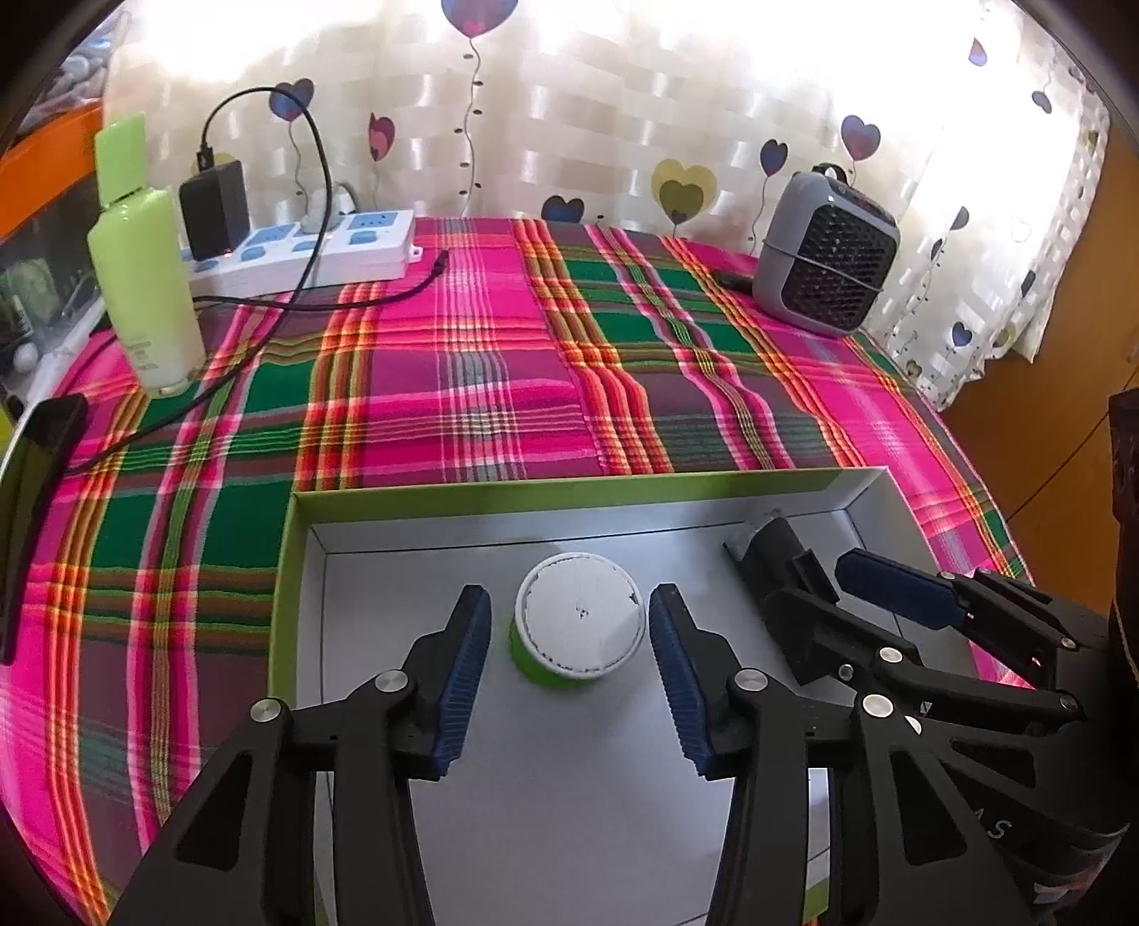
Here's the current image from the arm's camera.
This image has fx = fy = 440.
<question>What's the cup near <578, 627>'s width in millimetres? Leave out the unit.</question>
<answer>35</answer>
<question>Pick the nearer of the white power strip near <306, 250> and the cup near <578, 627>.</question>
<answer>cup</answer>
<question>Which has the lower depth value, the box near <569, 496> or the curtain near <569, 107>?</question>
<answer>box</answer>
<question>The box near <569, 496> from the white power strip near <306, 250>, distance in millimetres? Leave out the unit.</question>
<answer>241</answer>
